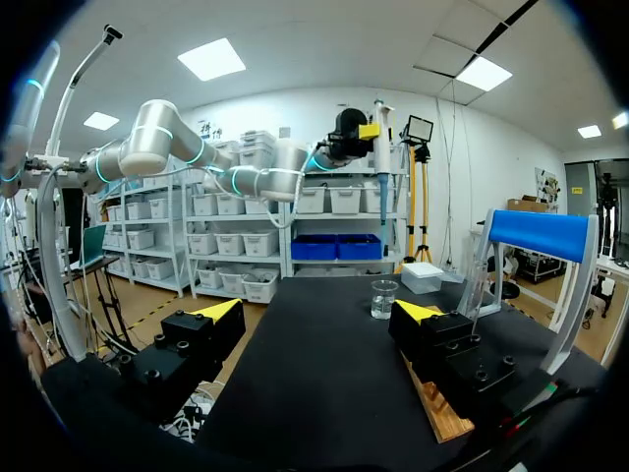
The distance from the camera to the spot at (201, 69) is 1.48 metres.
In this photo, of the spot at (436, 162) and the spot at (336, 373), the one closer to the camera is the spot at (336, 373).
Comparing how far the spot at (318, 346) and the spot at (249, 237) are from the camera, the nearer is the spot at (318, 346).
